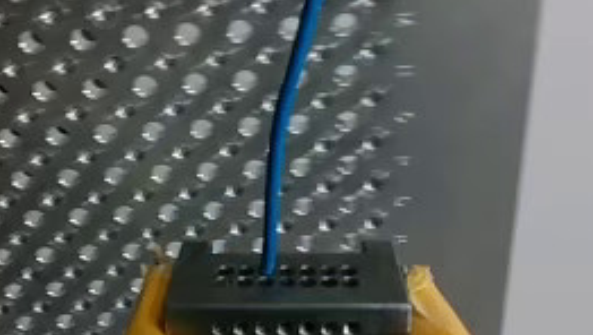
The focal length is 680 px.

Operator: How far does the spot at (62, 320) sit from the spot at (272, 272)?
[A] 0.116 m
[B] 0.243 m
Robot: B
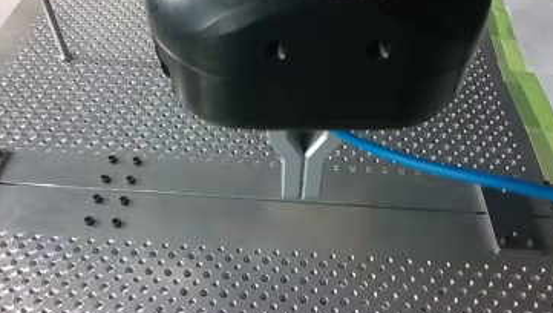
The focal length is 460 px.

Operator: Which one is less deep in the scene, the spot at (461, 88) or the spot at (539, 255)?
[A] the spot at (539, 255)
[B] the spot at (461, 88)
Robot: A
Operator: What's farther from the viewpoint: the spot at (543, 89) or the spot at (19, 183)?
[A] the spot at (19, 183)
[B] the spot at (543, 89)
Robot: B
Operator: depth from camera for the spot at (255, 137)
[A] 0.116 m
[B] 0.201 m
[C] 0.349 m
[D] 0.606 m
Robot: D
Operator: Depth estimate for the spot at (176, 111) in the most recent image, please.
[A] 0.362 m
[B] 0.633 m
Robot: B
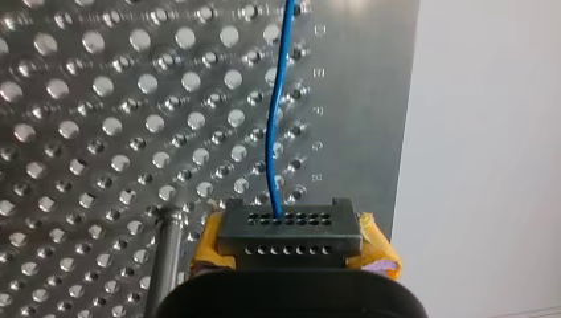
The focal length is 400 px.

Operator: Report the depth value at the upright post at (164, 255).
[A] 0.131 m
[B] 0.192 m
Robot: B
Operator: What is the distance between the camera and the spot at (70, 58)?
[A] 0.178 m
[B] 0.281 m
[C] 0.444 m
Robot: A
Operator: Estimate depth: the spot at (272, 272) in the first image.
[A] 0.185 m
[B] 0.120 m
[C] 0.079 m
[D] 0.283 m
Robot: B
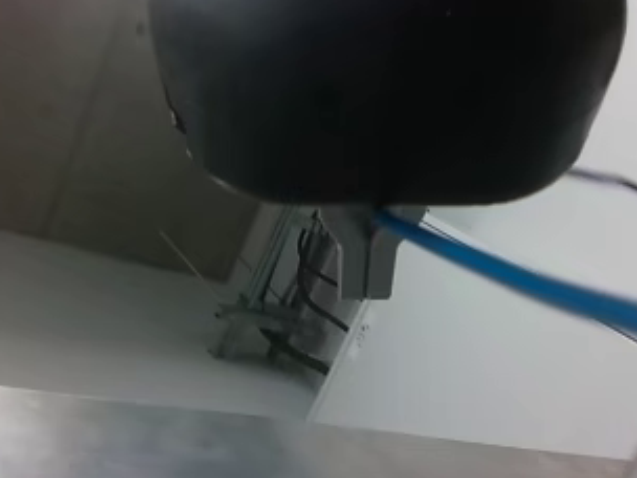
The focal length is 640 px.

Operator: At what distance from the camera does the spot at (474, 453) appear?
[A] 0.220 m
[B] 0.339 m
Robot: B
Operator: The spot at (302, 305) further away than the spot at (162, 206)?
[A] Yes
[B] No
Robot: B
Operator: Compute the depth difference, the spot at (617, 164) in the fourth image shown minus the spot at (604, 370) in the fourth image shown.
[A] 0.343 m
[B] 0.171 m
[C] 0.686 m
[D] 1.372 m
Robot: A
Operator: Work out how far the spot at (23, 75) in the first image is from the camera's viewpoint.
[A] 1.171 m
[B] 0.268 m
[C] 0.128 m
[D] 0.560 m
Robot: B
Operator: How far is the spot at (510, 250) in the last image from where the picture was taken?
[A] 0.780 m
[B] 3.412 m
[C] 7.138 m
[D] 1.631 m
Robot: D
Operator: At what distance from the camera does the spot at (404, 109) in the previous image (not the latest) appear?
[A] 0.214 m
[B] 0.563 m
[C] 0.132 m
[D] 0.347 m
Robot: A
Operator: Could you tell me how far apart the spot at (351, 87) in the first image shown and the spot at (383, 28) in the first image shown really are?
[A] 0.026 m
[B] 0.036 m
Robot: A
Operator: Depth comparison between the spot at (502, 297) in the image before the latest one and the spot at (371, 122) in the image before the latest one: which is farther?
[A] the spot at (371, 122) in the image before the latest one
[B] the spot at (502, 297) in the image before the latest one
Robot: B
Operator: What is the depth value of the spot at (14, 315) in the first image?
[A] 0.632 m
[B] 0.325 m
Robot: B
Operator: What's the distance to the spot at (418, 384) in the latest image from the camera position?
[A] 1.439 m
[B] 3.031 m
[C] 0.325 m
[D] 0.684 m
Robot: A
